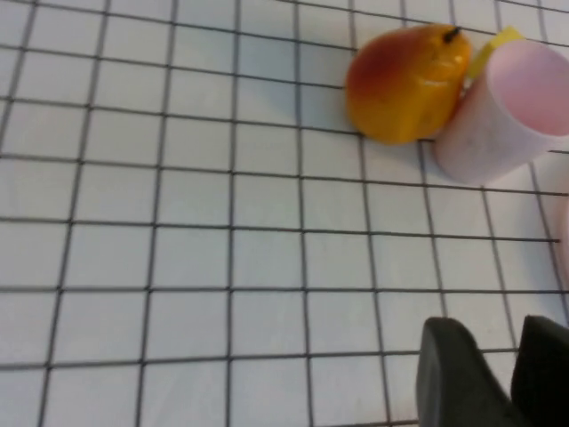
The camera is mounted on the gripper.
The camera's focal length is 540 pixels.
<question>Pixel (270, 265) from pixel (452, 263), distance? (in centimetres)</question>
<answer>14.1</answer>
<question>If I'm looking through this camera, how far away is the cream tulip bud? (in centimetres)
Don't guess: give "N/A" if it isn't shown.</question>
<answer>N/A</answer>
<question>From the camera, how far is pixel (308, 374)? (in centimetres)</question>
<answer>34.3</answer>
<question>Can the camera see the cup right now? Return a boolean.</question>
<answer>true</answer>
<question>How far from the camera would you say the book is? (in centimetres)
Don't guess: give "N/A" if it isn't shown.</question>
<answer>N/A</answer>
